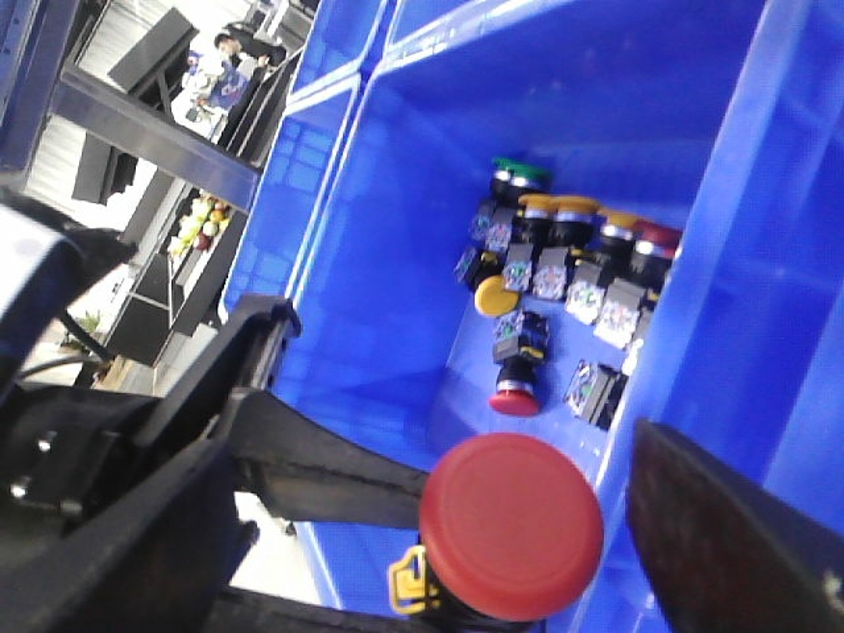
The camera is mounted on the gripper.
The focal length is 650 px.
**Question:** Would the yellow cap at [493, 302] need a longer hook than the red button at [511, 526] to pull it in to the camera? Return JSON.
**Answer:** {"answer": "yes"}

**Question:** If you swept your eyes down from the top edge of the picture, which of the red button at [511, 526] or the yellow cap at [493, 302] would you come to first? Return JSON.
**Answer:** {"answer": "the yellow cap"}

